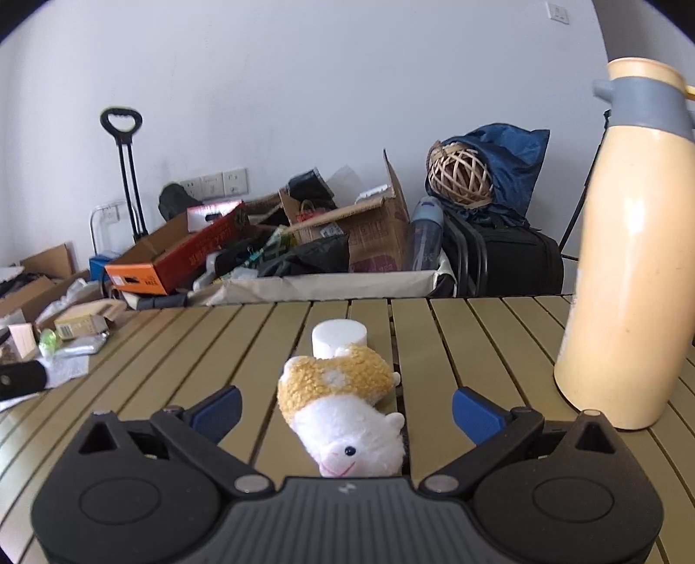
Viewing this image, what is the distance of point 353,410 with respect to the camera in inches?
8.46

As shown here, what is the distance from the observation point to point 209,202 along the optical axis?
1.00 meters

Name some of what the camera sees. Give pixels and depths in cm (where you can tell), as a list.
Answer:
- plush toy (342, 408): 21.6 cm
- slatted table (478, 329): 39.3 cm
- white foam cylinder (339, 339)
- cream flask (629, 260)

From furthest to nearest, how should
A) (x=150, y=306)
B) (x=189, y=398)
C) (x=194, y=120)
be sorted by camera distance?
(x=194, y=120) > (x=150, y=306) > (x=189, y=398)

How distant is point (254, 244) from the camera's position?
648mm

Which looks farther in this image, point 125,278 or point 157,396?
point 125,278

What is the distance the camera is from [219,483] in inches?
2.19

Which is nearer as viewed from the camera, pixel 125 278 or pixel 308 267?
pixel 308 267

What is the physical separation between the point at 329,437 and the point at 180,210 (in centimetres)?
96.1

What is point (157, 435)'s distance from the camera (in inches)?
2.92

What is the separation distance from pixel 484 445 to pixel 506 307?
42.5cm

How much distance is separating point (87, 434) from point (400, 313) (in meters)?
0.42

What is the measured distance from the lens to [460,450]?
22.5 cm

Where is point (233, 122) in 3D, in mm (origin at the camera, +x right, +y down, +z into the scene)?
(-386, -631, 886)

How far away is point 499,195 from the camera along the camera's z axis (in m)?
0.76

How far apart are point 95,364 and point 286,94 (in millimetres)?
926

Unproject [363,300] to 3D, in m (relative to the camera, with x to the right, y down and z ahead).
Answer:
(0.022, -0.019, 0.502)

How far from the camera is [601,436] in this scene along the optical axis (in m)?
0.07
